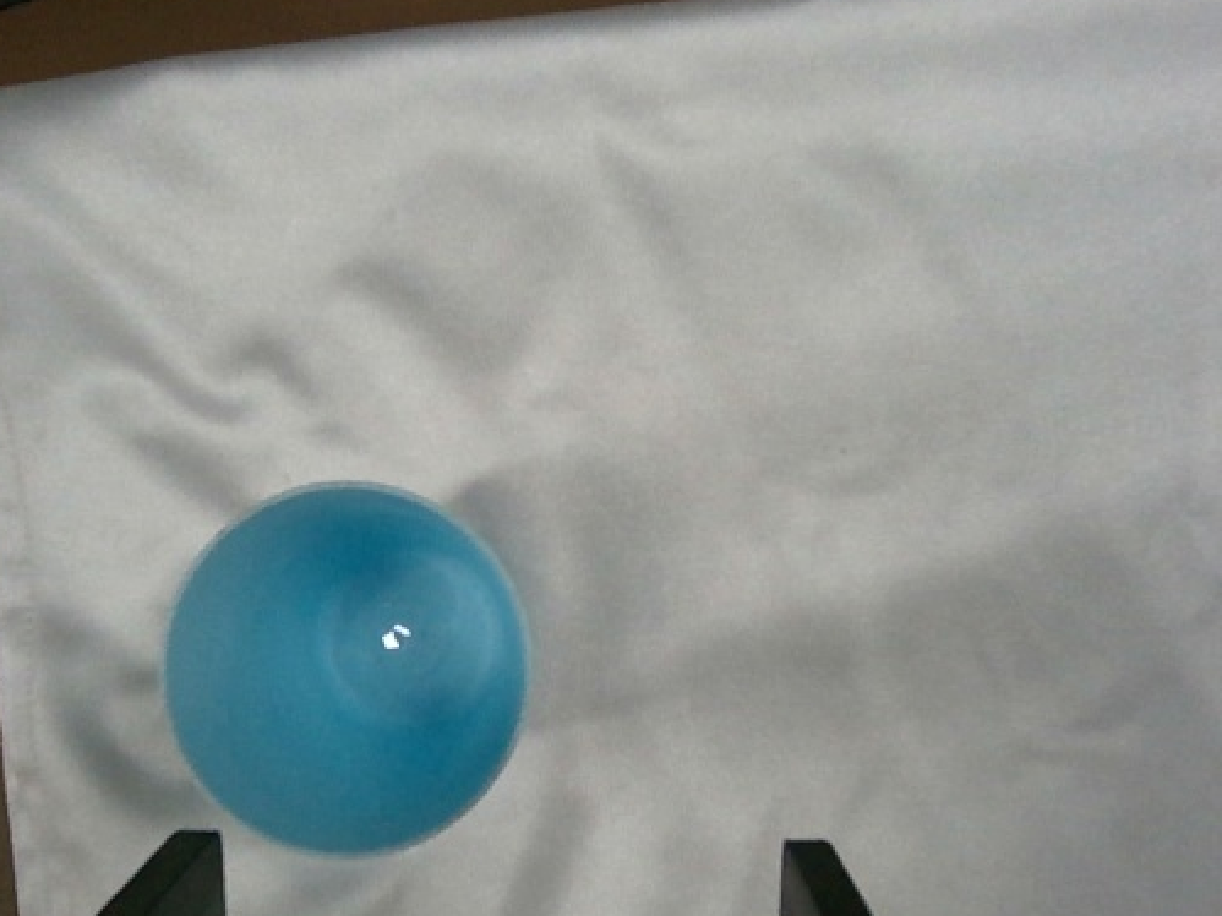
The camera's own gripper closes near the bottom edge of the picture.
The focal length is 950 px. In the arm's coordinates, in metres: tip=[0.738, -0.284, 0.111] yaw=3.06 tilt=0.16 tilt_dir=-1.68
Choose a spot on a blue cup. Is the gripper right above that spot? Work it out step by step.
Blue cup: pixel (346, 652)
Going straight down, the gripper lands at: (527, 767)
Offset right in the picture ≈ -0.051 m
Offset up in the picture ≈ 0.034 m
Picture right, in the arm's axes = (cos(yaw), sin(yaw)) = (cos(3.06), sin(3.06)) = (-0.997, 0.082)
Picture up, in the arm's axes = (-sin(yaw), cos(yaw)) = (-0.082, -0.997)
Move = offset right × picture right + offset up × picture up = -0.051 × (-0.997, 0.082) + 0.034 × (-0.082, -0.997) = (0.048, -0.038) m
Goal = tip + move = (0.738, -0.284) + (0.048, -0.038) = (0.786, -0.322) m
Distance to move = √(0.048² + (-0.038)²) = 0.061 m
Lined up (within 0.02 m)? 0.061 ≥ 0.02, so no
